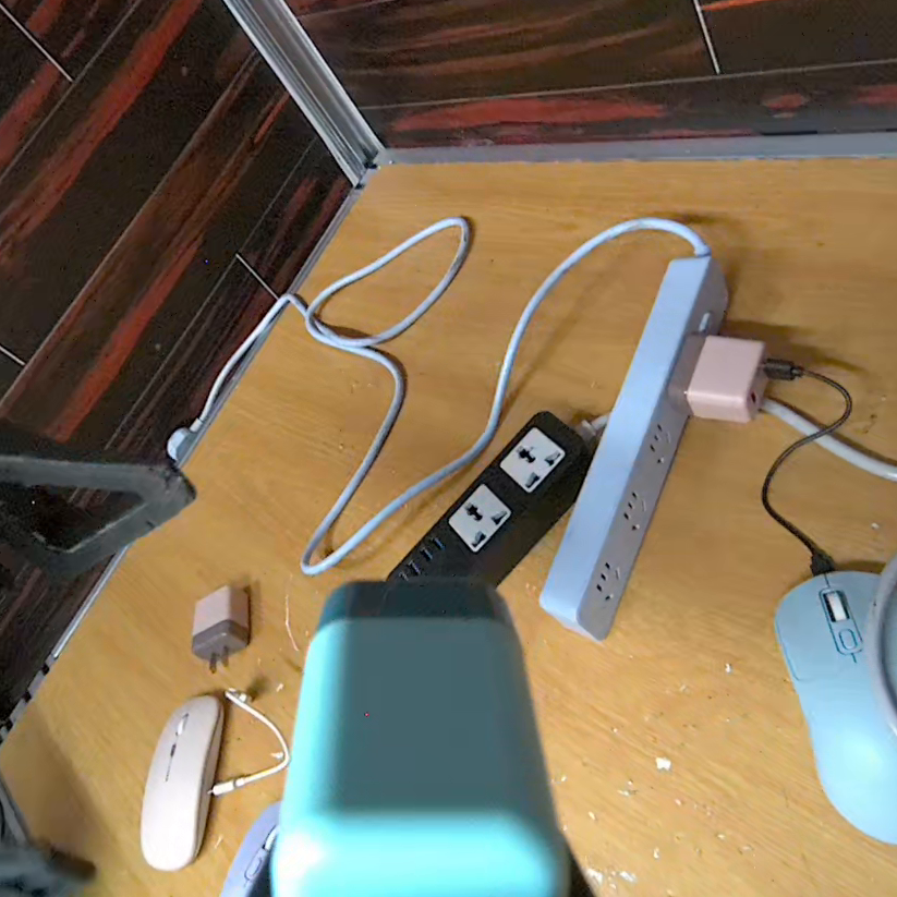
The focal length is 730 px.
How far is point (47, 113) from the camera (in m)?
0.685
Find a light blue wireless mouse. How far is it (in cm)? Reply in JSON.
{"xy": [857, 699], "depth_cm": 31.4}
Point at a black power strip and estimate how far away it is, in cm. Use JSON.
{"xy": [498, 496], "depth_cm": 48.2}
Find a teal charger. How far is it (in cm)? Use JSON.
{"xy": [417, 791], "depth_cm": 6.7}
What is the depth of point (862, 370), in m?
0.418
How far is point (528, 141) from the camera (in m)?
0.717
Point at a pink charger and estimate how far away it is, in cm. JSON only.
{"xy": [724, 380], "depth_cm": 41.1}
